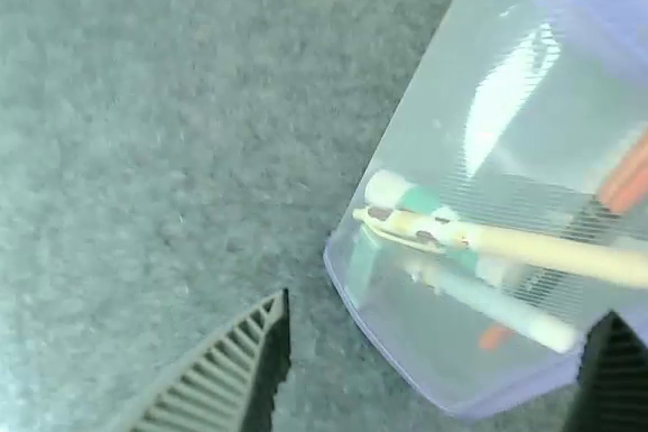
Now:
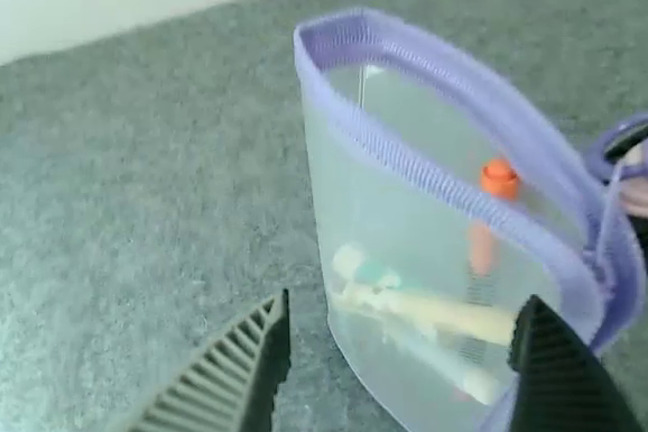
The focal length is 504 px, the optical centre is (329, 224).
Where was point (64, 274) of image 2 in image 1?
[28, 130]
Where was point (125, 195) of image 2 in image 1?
[110, 53]
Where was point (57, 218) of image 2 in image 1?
[28, 62]
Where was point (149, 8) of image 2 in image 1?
out of view
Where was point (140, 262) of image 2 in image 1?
[118, 136]
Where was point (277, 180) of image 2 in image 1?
[288, 77]
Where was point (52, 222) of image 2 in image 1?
[21, 66]
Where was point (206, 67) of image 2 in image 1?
out of view
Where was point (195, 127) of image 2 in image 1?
out of view
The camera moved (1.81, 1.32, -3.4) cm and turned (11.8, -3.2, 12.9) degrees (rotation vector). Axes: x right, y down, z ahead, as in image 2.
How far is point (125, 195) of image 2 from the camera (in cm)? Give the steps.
In image 1: (110, 53)
Lens distortion: small
Corrected for the turn = (110, 53) rotated by (-11.8, 3.2, -12.9) degrees = (131, 211)
Parallax in y = 211 - 195 = 16 px
Pixels from centre = 211 - 224 = -13 px
Depth = (focal length * move down - pixels from centre * move ahead) / parallax = (504 * 1.32 - (-13) * (-3.4)) / 16 = (665.28 - 44.2) / 16 = 621.08 / 16 = 38.8 cm
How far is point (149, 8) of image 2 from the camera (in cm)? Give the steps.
In image 1: out of view, so can't triangulate
Depth ~ 47.6 cm
